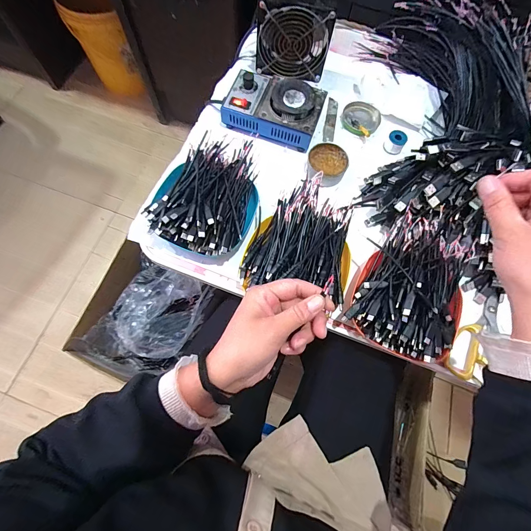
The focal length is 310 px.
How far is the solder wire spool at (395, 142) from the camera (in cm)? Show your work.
Edge pixels: (402, 131), (388, 153)
True span ≈ 4.4 cm
Span in the image = sqrt((402 - 388)^2 + (153 - 131)^2) = 26 px
Distance = focal length * true span / span in the image = 310 * 4.4 / 26 = 52.5 cm
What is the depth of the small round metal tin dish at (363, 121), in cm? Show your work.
Edge pixels: (340, 119), (381, 119)
True span ≈ 7.1 cm
Span in the image = 381 - 340 = 41 px
Distance = focal length * true span / span in the image = 310 * 7.1 / 41 = 53.7 cm
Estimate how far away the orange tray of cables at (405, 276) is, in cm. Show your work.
Edge pixels: (445, 218), (389, 350)
True span ≈ 18.9 cm
Span in the image = sqrt((445 - 389)^2 + (350 - 218)^2) = 143 px
Distance = focal length * true span / span in the image = 310 * 18.9 / 143 = 41.0 cm
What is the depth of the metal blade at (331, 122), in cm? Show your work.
Edge pixels: (332, 98), (326, 142)
True span ≈ 7.8 cm
Span in the image = sqrt((332 - 326)^2 + (142 - 98)^2) = 44 px
Distance = focal length * true span / span in the image = 310 * 7.8 / 44 = 55.0 cm
